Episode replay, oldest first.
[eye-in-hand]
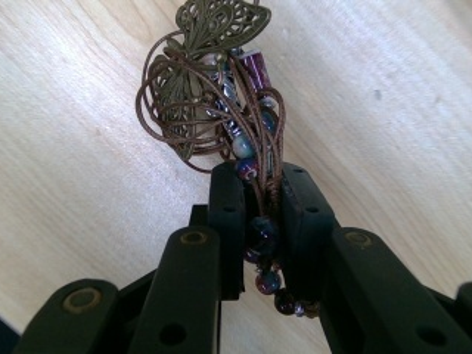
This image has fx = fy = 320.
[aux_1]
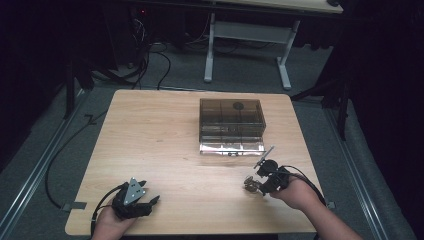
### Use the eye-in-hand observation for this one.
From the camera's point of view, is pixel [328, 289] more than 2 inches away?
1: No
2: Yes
2

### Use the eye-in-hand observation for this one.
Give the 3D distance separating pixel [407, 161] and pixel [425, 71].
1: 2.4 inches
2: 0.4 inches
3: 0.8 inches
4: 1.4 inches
4

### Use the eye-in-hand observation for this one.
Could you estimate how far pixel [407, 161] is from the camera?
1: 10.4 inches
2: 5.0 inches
2

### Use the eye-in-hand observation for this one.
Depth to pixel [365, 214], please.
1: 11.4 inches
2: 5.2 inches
2

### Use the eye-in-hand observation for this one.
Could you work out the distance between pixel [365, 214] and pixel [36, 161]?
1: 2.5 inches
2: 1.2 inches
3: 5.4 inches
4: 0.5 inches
3

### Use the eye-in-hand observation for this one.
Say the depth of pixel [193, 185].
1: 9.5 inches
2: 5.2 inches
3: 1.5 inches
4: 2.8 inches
2

